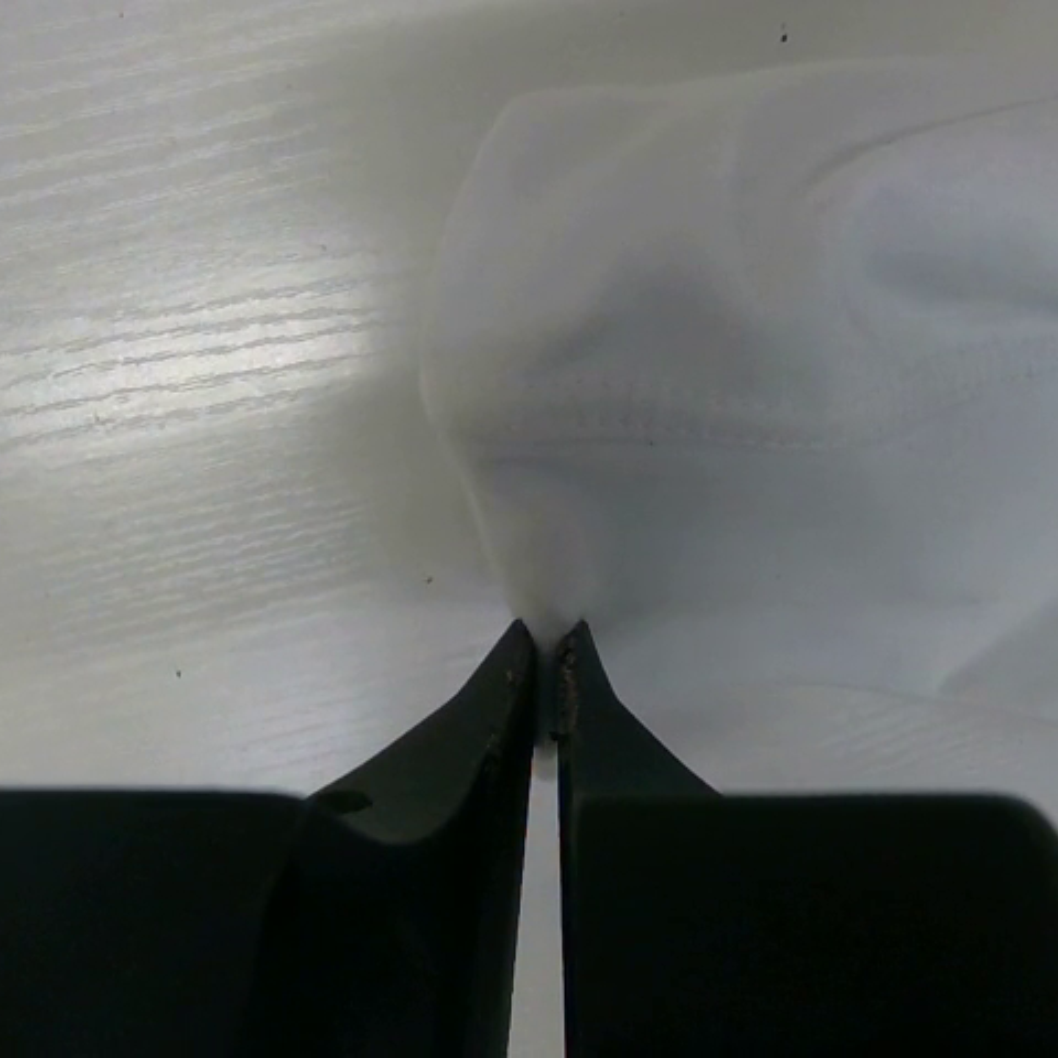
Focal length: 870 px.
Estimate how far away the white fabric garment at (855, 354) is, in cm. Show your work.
Real size ≈ 12.6 cm
Opposite edges: (855, 65), (855, 686)
Apparent size = 686 - 65 = 621 px
Distance from the camera = focal length * real size / apparent size = 870 * 12.6 / 621 = 17.7 cm
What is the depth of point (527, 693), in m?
0.107
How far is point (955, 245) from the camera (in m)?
0.157
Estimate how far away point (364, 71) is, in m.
0.150
